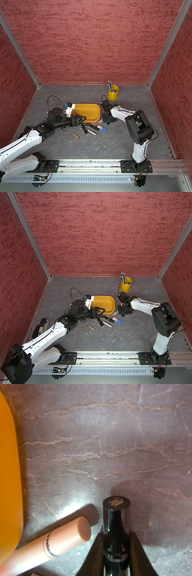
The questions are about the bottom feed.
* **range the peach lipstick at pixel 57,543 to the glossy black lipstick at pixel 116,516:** 5.0cm
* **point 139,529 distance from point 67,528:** 6.0cm
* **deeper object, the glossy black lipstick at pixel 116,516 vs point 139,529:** point 139,529
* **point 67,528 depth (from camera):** 8.8cm
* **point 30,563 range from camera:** 10.1cm
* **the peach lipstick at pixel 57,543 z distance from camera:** 8.8cm
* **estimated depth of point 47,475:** 9.5cm
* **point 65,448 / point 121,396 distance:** 5.3cm
